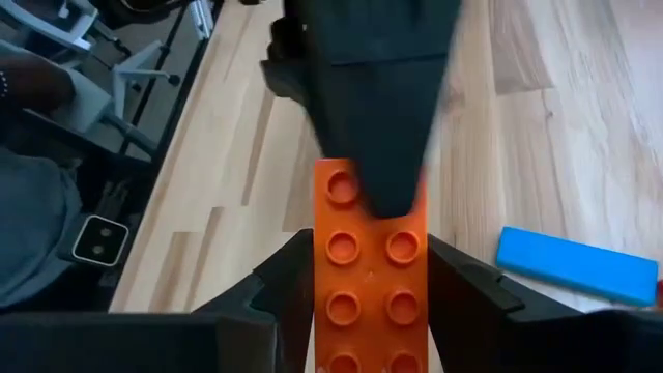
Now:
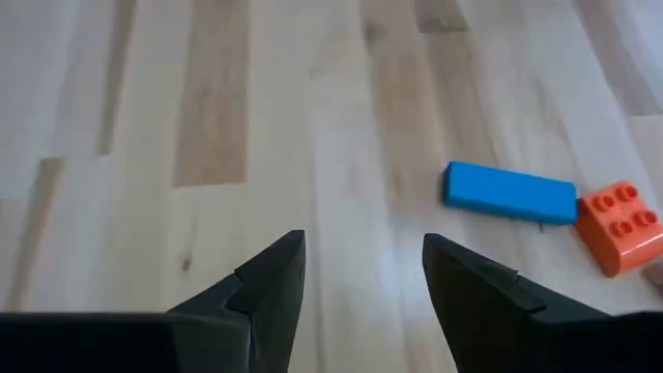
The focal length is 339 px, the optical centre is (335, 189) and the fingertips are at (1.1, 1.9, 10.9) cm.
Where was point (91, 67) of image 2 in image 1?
[244, 143]
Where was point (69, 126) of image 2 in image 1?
[229, 185]
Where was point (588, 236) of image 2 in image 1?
out of view
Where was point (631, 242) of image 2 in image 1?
out of view
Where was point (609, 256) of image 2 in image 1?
out of view
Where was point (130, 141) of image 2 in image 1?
[260, 196]
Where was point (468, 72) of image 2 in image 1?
[546, 132]
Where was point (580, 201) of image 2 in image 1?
[660, 284]
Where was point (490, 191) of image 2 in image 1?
[542, 260]
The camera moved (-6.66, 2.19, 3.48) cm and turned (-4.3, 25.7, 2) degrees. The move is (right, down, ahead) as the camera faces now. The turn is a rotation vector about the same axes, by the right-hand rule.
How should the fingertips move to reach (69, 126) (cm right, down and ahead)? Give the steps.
Match in image 1: (229, 185)
Lens distortion: small
Corrected for the turn = (229, 185) rotated by (4.3, -25.7, -2) degrees = (17, 162)
Disparity in x = 17 − 69 = -52 px
Pixels from centre = 17 − 335 = -318 px
Depth = (focal length × move right − pixels from centre × move ahead) / disparity = (339 × (-6.66) − (-318) × 3.48) / (-52) = (-2257.74 − (-1106.64)) / (-52) = -1151.1 / (-52) = 22.1 cm
Right of the camera ≈ -17.6 cm
Down from the camera ≈ -4.1 cm
From the fingertips = (right, down, depth) − fingertips = (-17.6, -4.1, 22.1) − (1.1, 1.9, 10.9) = (-18.7, -6.0, 11.2) cm
Between the fingers? no
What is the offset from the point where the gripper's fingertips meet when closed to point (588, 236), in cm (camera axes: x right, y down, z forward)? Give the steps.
Match in image 1: out of view, so can't triangulate
Depth by eye ≈ 19.7 cm
Right of the camera ≈ 15.0 cm
Down from the camera ≈ 2.8 cm
From the fingertips = (right, down, depth) − fingertips = (15.0, 2.8, 19.7) − (1.1, 1.9, 10.9) = (13.9, 0.9, 8.8) cm
Between the fingers? no
